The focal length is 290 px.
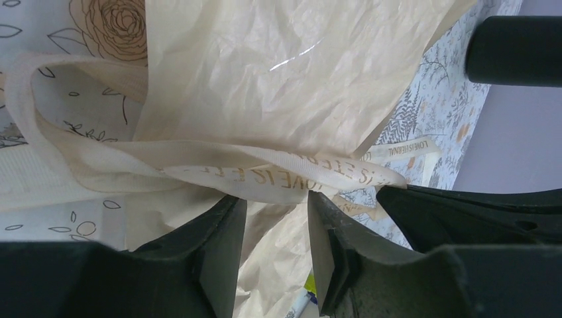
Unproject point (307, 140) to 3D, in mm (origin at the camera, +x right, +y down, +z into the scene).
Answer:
(13, -11, 147)

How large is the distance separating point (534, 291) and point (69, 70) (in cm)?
14.0

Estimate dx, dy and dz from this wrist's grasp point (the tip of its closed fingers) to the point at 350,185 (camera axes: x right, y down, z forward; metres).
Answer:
(0.041, -0.006, 0.011)

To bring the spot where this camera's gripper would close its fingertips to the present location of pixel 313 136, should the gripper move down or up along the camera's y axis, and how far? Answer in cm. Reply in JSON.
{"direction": "up", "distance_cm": 3.2}

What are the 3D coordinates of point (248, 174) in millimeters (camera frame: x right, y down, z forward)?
(-15, 5, 125)

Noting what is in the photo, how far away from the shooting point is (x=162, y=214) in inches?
4.92

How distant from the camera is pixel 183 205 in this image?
0.12 meters

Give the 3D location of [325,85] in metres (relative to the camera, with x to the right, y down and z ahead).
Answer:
(0.020, -0.036, 0.135)

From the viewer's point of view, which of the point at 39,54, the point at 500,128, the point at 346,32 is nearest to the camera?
the point at 39,54

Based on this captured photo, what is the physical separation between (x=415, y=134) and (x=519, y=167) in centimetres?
39.6

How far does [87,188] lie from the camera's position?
4.28 inches

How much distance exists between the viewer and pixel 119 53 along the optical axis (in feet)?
0.38

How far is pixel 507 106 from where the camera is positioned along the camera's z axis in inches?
24.29

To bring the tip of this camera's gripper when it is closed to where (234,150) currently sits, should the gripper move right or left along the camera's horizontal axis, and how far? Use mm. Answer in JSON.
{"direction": "left", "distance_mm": 18}

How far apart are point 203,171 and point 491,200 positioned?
0.549ft

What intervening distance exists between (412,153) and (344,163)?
283mm

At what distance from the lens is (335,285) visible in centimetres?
7.7

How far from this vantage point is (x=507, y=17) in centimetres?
41.5

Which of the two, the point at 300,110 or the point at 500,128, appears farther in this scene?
the point at 500,128

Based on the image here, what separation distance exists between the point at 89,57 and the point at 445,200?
0.643 ft

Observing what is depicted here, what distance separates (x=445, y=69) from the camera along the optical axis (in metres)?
0.39

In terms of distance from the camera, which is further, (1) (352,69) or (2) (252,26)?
(1) (352,69)

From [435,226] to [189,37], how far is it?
0.17 m

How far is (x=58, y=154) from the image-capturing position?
10.1 cm

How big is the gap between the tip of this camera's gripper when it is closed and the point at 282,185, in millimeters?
16

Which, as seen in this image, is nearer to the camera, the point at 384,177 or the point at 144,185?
the point at 144,185

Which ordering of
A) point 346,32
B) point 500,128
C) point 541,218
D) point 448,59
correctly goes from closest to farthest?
point 346,32
point 541,218
point 448,59
point 500,128
